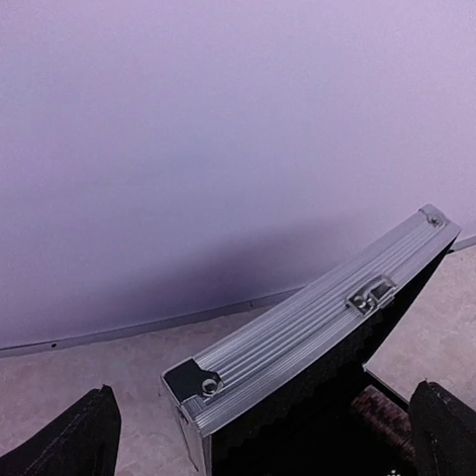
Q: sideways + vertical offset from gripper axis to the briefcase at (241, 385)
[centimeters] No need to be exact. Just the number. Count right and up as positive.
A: (-1, -2)
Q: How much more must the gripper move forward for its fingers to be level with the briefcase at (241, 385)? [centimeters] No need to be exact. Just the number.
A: 3
